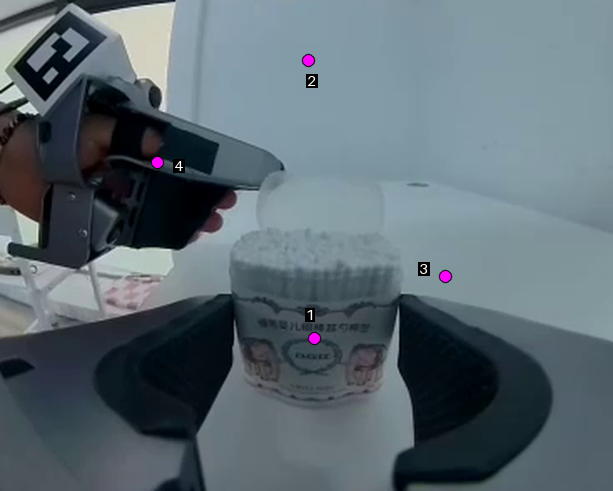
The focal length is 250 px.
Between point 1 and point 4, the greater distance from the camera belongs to point 4.
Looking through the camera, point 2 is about 31.0 inches away.
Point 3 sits 9.4 inches from the camera.
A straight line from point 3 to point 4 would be 10.1 inches long.
